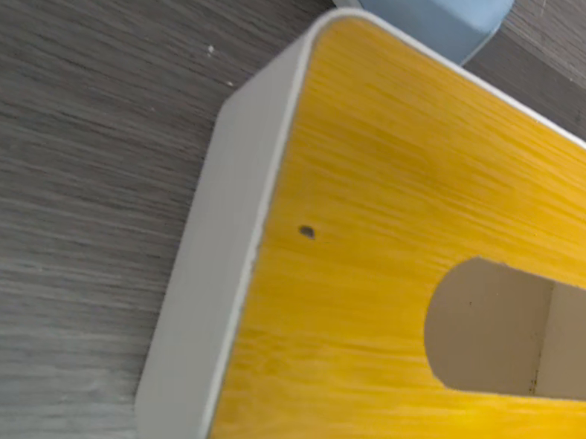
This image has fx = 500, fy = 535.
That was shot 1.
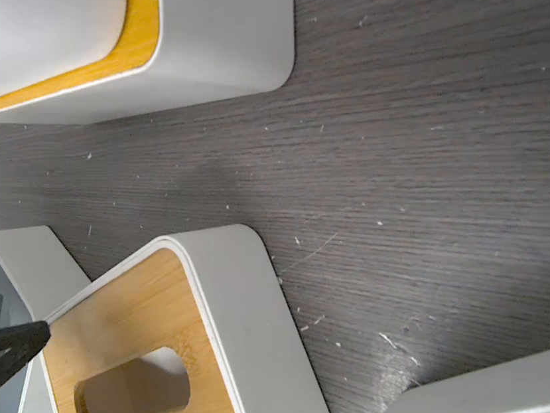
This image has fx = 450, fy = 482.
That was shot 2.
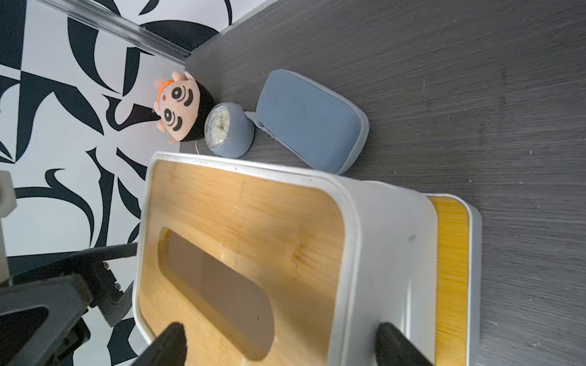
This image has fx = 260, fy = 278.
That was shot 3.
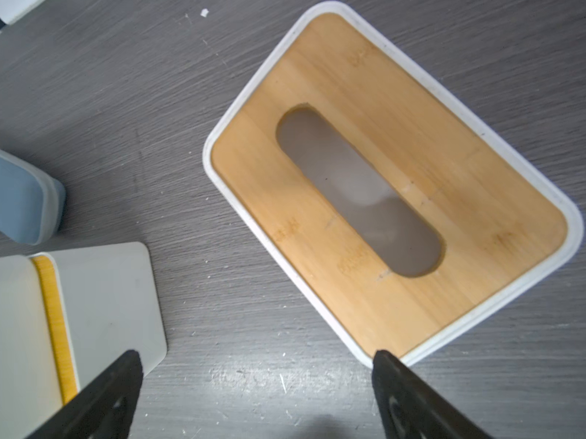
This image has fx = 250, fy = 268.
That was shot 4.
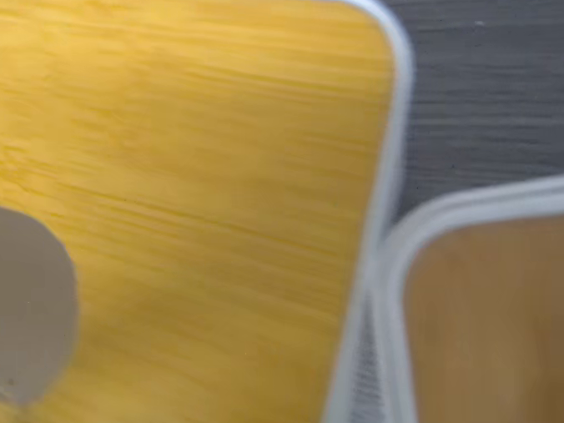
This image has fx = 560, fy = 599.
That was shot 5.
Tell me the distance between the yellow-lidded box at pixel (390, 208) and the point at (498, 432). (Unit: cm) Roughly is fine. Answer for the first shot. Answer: 7
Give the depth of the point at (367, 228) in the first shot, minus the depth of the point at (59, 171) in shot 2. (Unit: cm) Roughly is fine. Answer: -27
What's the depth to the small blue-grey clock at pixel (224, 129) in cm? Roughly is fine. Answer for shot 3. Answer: 42
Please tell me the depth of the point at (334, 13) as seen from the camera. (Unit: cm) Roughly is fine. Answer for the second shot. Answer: 22
